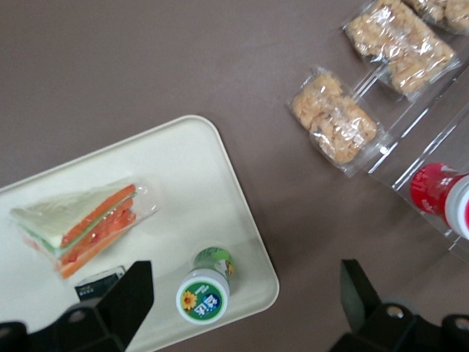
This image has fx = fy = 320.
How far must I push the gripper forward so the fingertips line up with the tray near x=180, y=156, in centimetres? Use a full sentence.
In the gripper's forward direction, the gap from the tips to the tray near x=180, y=156 measures 24.6 cm.
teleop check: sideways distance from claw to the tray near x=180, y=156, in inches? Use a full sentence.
Seen from the wrist camera, the tray near x=180, y=156 is offset from the fingertips by 4.0 in to the left.
